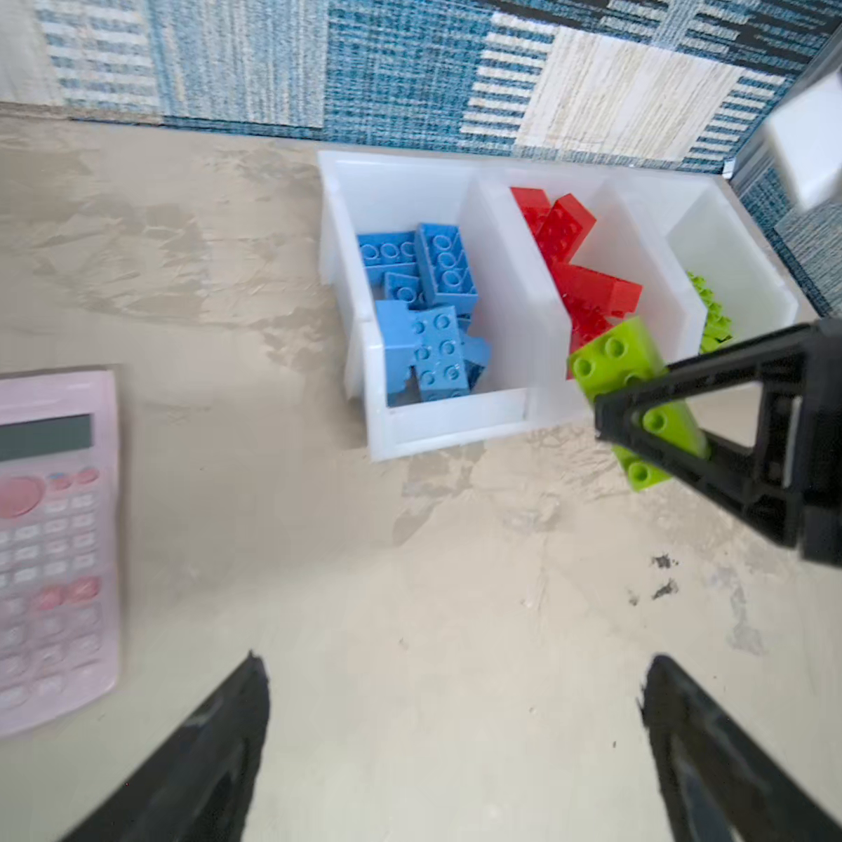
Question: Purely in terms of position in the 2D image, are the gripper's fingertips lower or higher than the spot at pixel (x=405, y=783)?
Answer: The gripper's fingertips are higher in the 2D image.

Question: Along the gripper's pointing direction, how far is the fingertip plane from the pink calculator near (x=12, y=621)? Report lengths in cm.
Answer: 8.5 cm or so.

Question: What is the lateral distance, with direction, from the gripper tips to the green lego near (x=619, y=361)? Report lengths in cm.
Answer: Approximately 7.2 cm to the right.

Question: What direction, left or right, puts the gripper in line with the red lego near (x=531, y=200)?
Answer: I'm going with right.

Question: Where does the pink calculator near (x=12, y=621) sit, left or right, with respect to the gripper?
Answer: Going by the photo, left.

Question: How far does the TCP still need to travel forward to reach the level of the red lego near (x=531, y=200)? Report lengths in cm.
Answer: About 32.6 cm.

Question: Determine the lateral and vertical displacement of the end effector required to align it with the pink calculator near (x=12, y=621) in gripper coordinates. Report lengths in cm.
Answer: Move the gripper 19.1 cm to the left and 8.3 cm down.

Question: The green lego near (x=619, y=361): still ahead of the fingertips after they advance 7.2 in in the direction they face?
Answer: no

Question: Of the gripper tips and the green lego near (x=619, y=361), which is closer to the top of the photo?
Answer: The green lego near (x=619, y=361) is closer to the top edge than the gripper tips.

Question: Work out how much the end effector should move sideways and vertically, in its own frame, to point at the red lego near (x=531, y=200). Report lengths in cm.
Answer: The sideways and vertical offset from the gripper's axis to the red lego near (x=531, y=200) is 6.3 cm to the right and 5.8 cm up.

